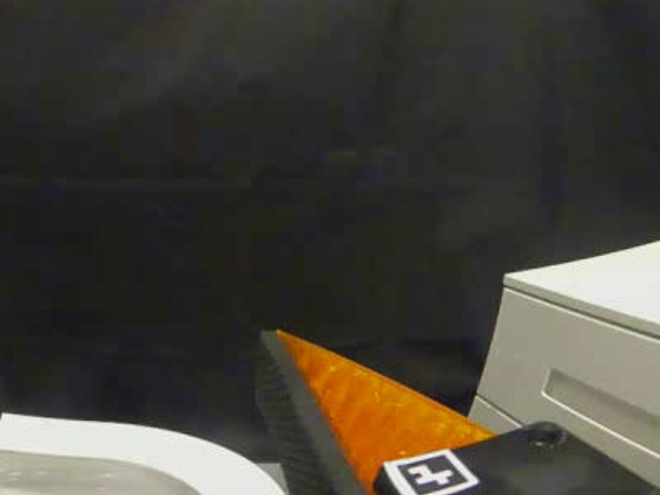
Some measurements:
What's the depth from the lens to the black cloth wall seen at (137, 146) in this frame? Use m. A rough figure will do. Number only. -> 0.97
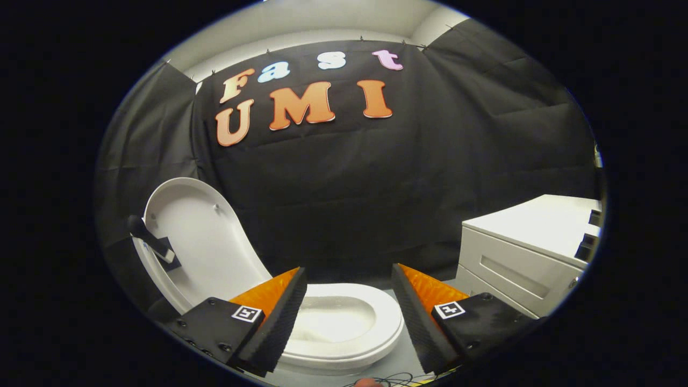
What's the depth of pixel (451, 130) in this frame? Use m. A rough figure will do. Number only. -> 0.94
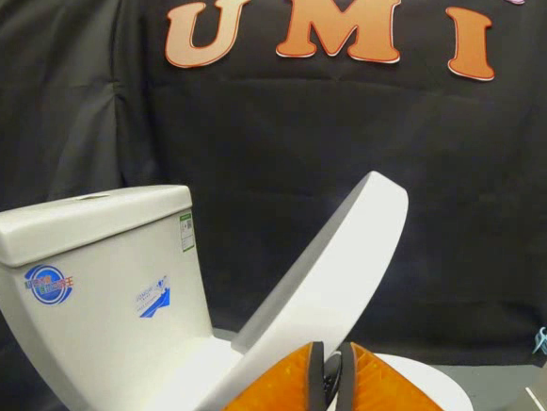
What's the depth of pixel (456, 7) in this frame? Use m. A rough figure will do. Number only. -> 0.71
